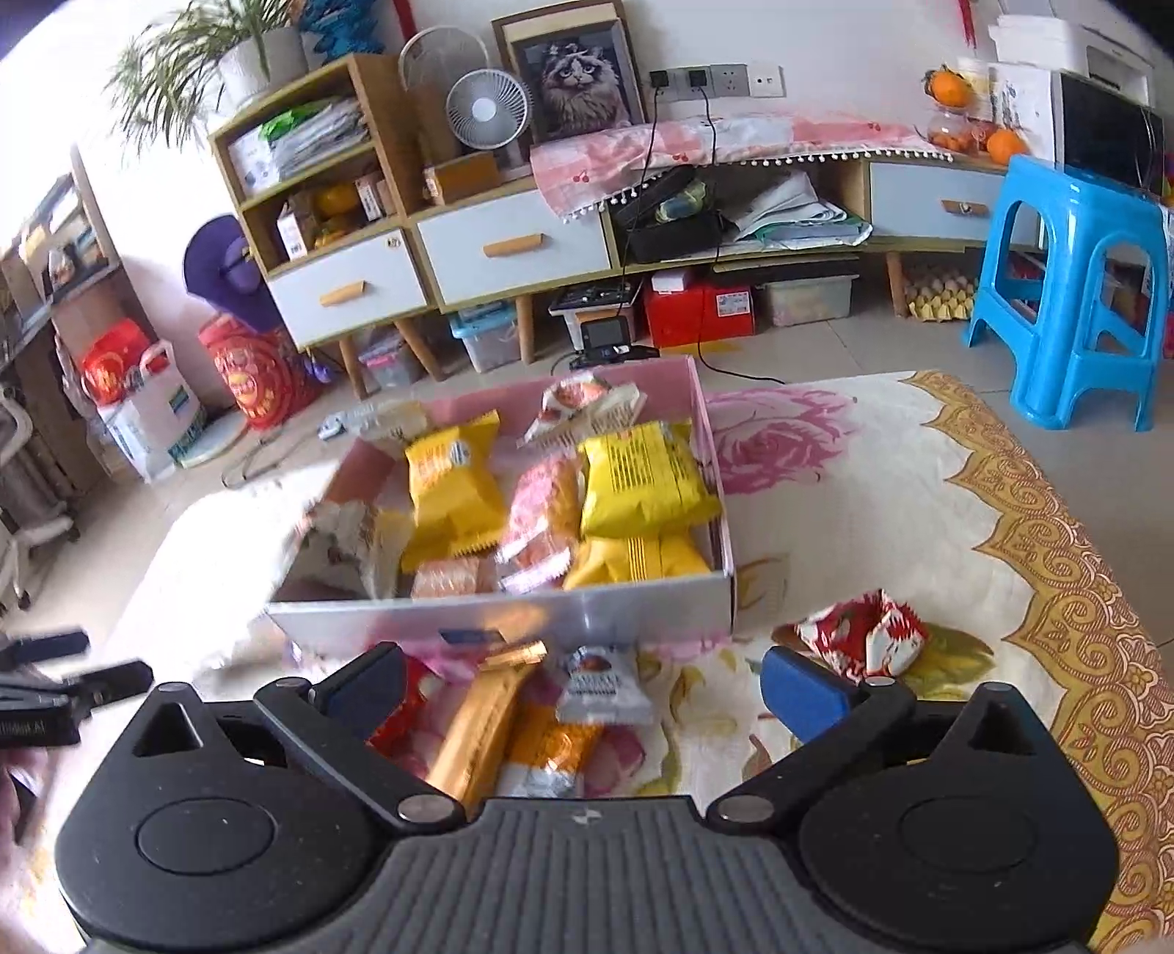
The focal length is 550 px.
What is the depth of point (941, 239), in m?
0.872
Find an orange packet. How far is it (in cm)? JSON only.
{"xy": [550, 748], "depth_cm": 21.3}
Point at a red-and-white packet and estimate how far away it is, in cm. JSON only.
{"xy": [861, 635], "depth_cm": 20.9}
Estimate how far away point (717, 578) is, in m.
0.220
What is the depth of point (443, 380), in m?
1.236
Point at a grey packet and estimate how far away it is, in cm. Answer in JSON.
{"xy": [605, 682], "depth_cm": 22.1}
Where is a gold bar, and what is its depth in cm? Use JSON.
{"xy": [484, 722], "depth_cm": 21.8}
